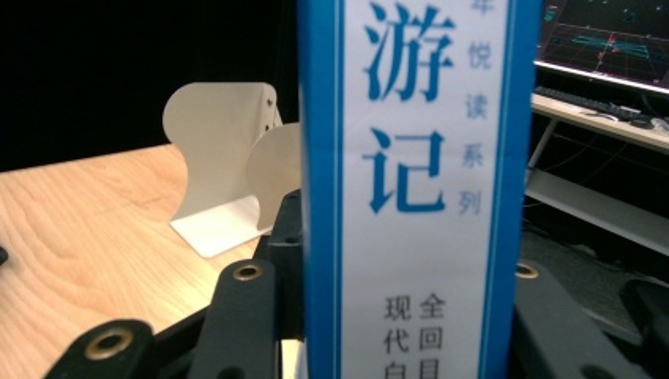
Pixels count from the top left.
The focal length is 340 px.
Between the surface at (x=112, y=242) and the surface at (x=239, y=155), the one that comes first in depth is the surface at (x=112, y=242).
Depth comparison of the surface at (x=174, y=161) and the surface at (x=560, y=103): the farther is the surface at (x=560, y=103).
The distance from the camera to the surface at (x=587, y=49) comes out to 1.54 meters.
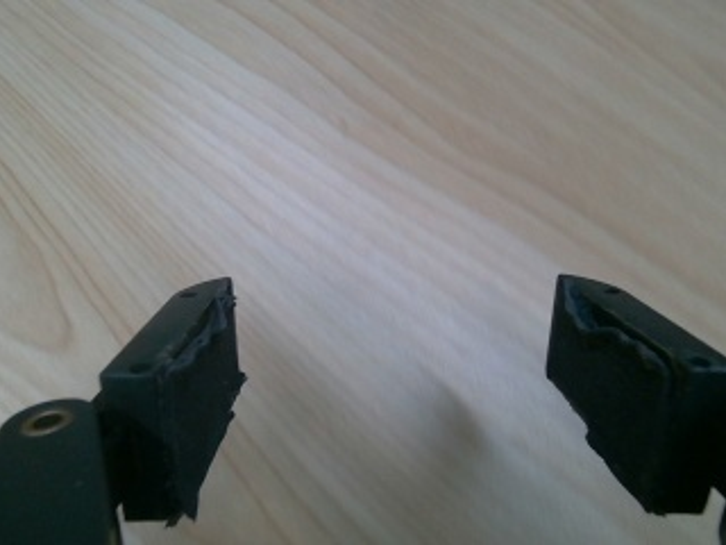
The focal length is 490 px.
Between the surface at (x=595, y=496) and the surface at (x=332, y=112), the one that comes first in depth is the surface at (x=595, y=496).
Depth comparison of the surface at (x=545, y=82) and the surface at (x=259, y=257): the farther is the surface at (x=545, y=82).
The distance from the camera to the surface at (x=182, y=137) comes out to 0.15 meters.
